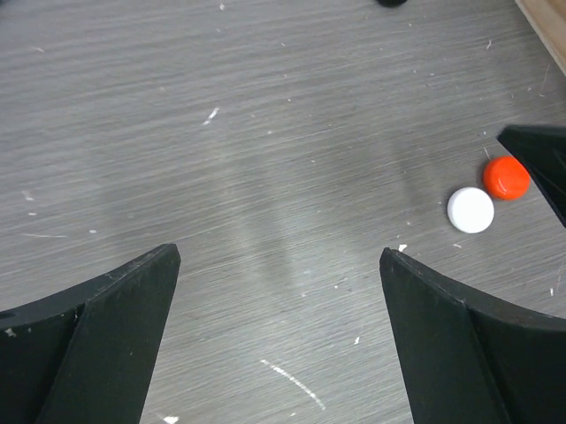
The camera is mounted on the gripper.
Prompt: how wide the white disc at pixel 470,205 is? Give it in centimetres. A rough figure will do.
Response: 5 cm

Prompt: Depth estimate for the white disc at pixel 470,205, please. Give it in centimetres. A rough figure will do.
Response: 36 cm

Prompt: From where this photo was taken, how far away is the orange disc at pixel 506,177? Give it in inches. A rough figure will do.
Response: 15 in

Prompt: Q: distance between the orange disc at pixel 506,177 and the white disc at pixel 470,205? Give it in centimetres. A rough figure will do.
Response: 5 cm

